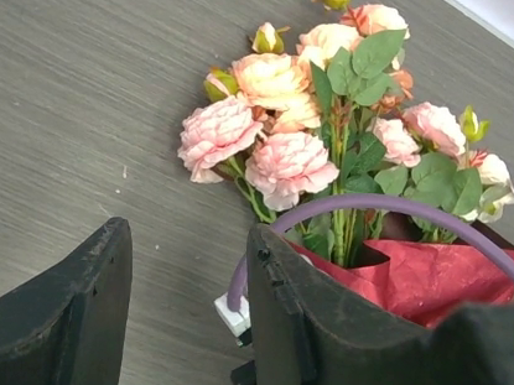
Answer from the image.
- the flower seen at x=292, y=168 aperture needed: 6.4 cm.
- the flower seen at x=292, y=168 distance to camera: 42.1 cm.
